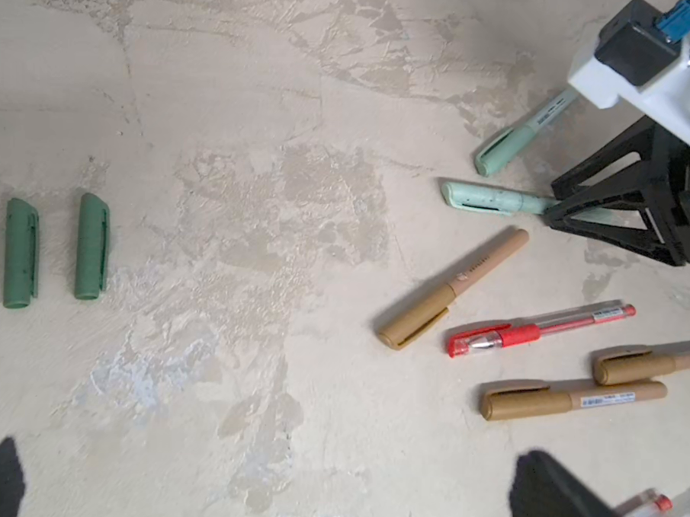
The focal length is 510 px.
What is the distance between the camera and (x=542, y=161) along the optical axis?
42.4cm

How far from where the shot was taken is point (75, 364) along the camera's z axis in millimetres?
268

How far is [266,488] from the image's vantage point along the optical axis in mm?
289

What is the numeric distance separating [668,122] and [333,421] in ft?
0.788

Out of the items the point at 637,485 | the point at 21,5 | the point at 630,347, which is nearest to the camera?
the point at 21,5

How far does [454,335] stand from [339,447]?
0.330ft

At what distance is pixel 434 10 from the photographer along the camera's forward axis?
1.424 ft

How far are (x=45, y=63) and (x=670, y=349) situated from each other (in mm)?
471

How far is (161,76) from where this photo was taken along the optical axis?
0.328 metres

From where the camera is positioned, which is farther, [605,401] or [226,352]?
[605,401]

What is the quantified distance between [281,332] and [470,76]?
25.6 centimetres

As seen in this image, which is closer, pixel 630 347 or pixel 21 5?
pixel 21 5

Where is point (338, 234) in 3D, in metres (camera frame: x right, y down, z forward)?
(-0.007, -0.017, 0.344)

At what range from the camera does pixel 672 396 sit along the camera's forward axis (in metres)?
0.402

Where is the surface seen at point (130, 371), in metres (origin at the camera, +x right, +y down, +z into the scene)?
(-0.120, 0.057, 0.277)

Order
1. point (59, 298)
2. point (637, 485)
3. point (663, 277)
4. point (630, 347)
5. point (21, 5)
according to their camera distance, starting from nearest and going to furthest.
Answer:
point (59, 298), point (21, 5), point (637, 485), point (630, 347), point (663, 277)

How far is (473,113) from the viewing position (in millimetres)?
415

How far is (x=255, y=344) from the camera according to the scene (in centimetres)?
30.6

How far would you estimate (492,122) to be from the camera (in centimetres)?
41.9

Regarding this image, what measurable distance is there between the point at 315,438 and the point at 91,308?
0.144 meters

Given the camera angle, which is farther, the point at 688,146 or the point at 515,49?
the point at 515,49

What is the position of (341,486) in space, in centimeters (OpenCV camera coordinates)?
(-0.6, 11.5, 30.4)

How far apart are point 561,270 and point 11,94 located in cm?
39.3
